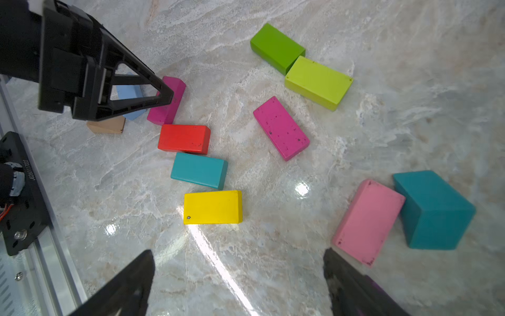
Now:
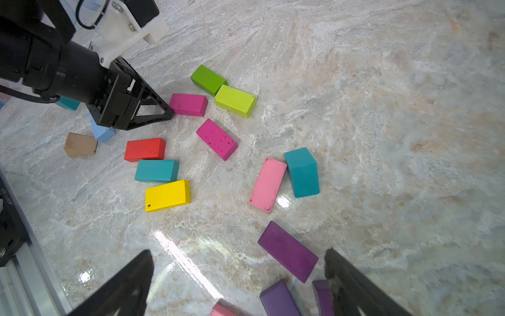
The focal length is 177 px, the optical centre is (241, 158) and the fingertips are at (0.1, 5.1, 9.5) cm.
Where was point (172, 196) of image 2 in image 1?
[220, 211]
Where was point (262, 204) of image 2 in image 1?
[358, 252]
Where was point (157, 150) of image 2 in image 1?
[200, 142]
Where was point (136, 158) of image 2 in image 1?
[173, 149]
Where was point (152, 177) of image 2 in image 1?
[194, 179]
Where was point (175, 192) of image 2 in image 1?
[224, 206]
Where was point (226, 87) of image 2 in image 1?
[305, 61]
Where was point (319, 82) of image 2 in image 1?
[465, 64]
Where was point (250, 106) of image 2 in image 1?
[344, 93]
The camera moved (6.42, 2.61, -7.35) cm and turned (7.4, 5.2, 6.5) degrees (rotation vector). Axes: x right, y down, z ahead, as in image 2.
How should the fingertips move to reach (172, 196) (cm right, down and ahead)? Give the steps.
Match in image 1: (220, 211)
Lens distortion: small
Without the rotation = (220, 211) rotated by (-7.4, -5.2, -6.5) degrees = (210, 241)
Parallax in y = 241 - 196 = 45 px
Pixels from centre = 241 - 158 = 83 px
Depth = (focal length * move down - pixels from centre * move ahead) / parallax = (177 * 2.61 - 83 * (-7.35)) / 45 = (461.97 - (-610.05)) / 45 = 1072.02 / 45 = 23.8 cm
Right of the camera ≈ -9.3 cm
Down from the camera ≈ 4.8 cm
From the fingertips = (right, down, depth) - fingertips = (-9.3, 4.8, 23.8) - (0.1, 5.1, 9.5) = (-9.4, -0.3, 14.3) cm
Would the fingertips close on that exact spot? no
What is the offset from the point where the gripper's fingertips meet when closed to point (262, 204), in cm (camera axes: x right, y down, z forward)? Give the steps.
Match in image 1: (358, 252)
Lens distortion: small
Without the rotation = (358, 252) rotated by (-7.4, -5.2, -6.5) degrees = (355, 263)
Parallax in x = 355 - 262 = 93 px
Pixels from centre = 355 - 241 = 114 px
Depth = (focal length * move right - pixels from centre * move ahead) / parallax = (177 * 6.42 - 114 * (-7.35)) / 93 = (1136.34 - (-837.9)) / 93 = 1974.24 / 93 = 21.2 cm
Right of the camera ≈ 2.5 cm
Down from the camera ≈ 5.2 cm
From the fingertips = (right, down, depth) - fingertips = (2.5, 5.2, 21.2) - (0.1, 5.1, 9.5) = (2.4, 0.1, 11.7) cm
Would the fingertips close on that exact spot? no
